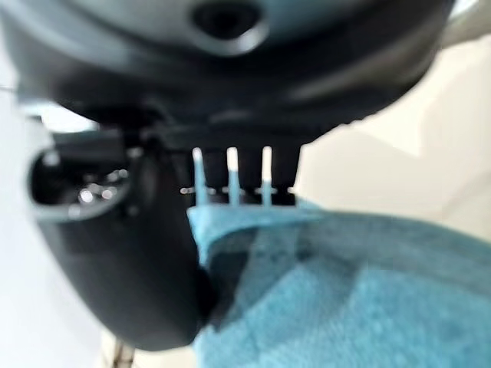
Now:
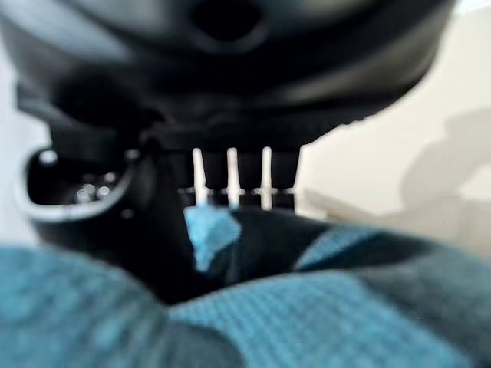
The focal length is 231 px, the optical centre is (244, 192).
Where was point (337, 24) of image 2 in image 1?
on the gripper
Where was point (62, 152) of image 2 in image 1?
on the gripper
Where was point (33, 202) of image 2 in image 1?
on the gripper
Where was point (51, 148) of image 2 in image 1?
on the gripper
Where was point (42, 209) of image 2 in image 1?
on the gripper
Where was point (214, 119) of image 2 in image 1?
on the gripper
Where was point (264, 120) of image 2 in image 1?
on the gripper
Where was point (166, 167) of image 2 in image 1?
on the gripper
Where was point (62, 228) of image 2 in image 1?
on the gripper
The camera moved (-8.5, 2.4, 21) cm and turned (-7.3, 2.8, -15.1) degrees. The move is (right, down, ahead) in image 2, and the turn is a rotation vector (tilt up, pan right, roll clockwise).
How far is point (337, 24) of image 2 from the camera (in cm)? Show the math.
In image 1: it moves with the camera, so can't triangulate
Estimated depth ≈ 4.3 cm
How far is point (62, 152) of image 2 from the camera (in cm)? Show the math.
In image 1: it moves with the camera, so can't triangulate
Estimated depth ≈ 6.5 cm
